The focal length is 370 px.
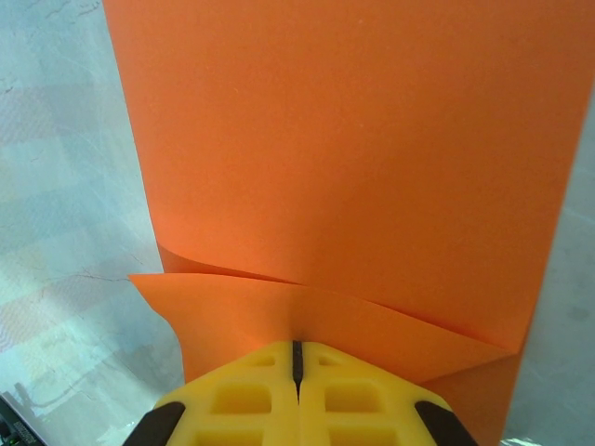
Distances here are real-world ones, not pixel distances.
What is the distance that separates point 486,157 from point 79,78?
0.115 m

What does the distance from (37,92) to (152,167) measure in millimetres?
66

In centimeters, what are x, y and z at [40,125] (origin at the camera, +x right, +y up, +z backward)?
(-9.6, 3.7, -13.7)

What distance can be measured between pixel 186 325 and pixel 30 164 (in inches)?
4.08

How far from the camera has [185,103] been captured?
0.085 metres

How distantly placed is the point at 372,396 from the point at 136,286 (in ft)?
0.297

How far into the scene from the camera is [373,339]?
0.261 feet

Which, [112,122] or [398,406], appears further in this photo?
[112,122]

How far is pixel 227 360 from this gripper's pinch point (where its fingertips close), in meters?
0.033

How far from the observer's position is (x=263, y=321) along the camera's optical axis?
3.86 inches

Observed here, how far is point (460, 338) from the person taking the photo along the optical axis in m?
0.067

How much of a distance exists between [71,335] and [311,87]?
208 mm

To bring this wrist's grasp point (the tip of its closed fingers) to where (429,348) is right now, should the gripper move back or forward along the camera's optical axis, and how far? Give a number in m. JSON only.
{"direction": "back", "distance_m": 0.021}

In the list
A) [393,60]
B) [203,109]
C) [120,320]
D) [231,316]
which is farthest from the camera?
[120,320]

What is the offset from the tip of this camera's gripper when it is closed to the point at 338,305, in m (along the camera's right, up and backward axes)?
(0.009, 0.017, 0.011)

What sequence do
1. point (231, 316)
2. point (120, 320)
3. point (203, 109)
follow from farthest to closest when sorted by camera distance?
point (120, 320) → point (231, 316) → point (203, 109)

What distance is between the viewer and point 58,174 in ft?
0.468

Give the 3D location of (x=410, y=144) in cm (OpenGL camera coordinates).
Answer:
(1.9, 1.3, -6.0)

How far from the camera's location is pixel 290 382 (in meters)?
0.069

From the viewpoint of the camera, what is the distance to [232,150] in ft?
0.268

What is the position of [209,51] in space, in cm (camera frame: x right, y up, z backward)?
(-1.8, 3.6, -7.6)

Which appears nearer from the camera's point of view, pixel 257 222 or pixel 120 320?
pixel 257 222

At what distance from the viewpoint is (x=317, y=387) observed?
0.067 meters

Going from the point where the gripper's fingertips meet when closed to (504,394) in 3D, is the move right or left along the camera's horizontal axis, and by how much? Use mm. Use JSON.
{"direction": "right", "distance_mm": 37}

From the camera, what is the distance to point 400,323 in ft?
0.243

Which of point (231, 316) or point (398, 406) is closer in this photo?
point (398, 406)
